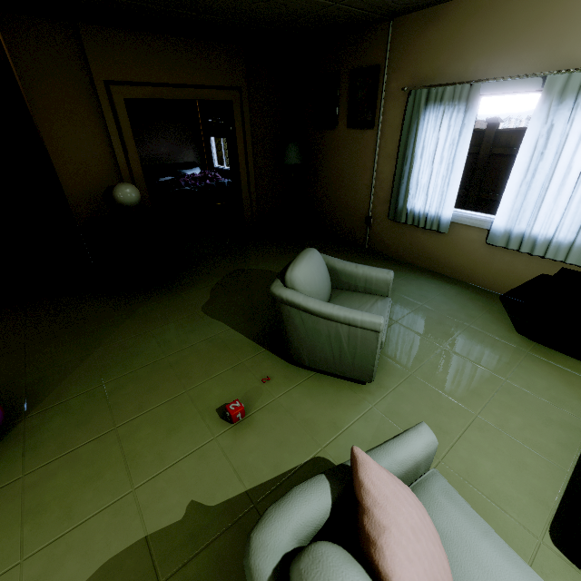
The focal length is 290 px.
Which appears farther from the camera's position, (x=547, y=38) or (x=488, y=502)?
(x=547, y=38)

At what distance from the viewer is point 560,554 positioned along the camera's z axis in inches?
53.8

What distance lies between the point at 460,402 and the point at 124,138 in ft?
15.3

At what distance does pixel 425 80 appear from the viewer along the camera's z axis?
3289 millimetres

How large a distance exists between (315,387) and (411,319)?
1374mm

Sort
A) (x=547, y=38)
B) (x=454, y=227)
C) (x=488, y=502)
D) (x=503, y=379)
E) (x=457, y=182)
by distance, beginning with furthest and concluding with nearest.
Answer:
(x=454, y=227) → (x=457, y=182) → (x=547, y=38) → (x=503, y=379) → (x=488, y=502)

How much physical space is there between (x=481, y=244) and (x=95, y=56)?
4906mm

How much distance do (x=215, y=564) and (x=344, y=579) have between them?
1.04 m

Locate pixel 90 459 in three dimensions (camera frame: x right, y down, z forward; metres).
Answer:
(-1.25, 1.06, 1.81)

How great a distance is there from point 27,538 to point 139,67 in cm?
453

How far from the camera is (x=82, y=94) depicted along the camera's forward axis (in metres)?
3.36

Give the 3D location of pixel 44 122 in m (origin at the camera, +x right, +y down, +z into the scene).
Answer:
(-2.76, -1.89, 3.26)

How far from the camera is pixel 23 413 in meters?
2.12

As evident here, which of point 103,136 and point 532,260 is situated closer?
point 532,260

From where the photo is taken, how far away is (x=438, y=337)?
9.02 ft

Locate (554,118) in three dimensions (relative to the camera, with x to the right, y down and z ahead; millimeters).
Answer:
(2314, -1509, 2549)

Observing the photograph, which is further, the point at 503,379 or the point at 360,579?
the point at 503,379

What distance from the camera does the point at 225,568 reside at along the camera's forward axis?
1352 millimetres

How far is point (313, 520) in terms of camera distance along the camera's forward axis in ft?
2.95

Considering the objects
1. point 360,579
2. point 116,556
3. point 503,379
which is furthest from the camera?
point 503,379

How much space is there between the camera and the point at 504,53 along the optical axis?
270 centimetres

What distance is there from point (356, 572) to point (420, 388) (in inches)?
68.9

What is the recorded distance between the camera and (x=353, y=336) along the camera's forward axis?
2.01 metres
